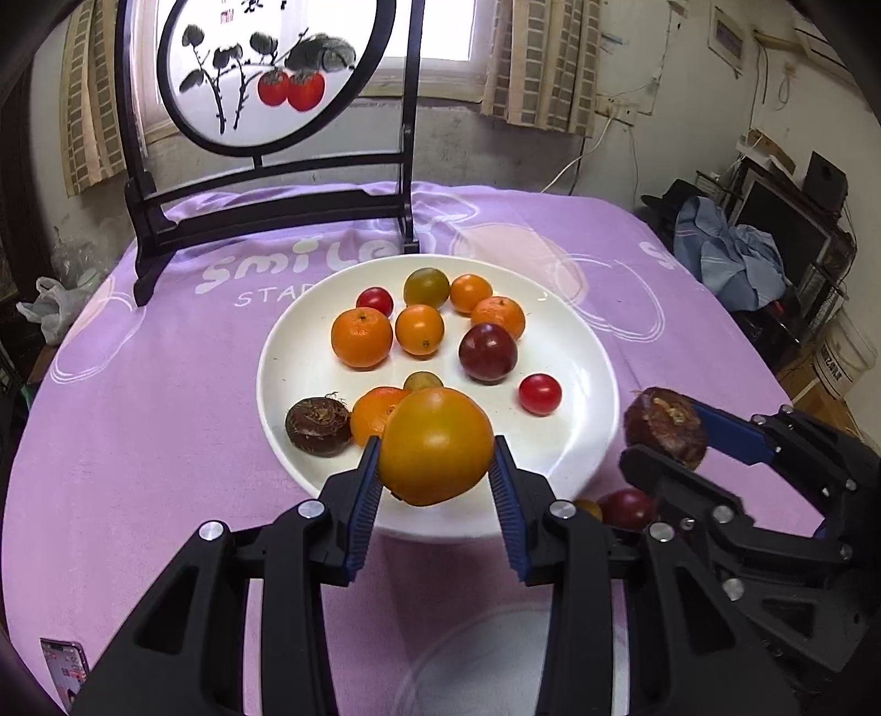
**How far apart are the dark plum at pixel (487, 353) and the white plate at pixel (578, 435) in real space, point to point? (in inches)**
3

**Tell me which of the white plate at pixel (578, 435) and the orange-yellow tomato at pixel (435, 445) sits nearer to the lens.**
orange-yellow tomato

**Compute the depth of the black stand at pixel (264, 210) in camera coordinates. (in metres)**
0.34

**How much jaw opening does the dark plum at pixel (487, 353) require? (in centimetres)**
4

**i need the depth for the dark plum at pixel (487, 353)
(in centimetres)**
23

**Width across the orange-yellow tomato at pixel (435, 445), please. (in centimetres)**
4

